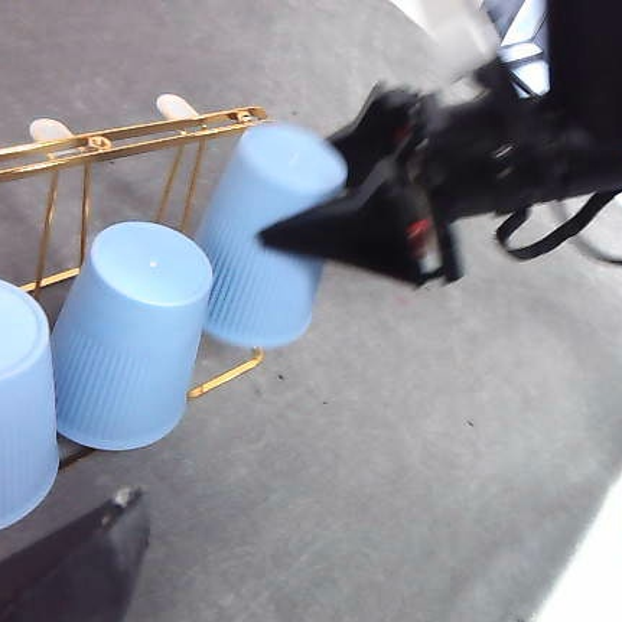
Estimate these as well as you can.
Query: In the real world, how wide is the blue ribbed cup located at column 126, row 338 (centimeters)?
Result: 7.0 centimeters
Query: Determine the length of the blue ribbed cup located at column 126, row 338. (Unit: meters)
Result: 0.127 meters
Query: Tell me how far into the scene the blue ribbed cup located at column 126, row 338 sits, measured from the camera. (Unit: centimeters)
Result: 31.3 centimeters
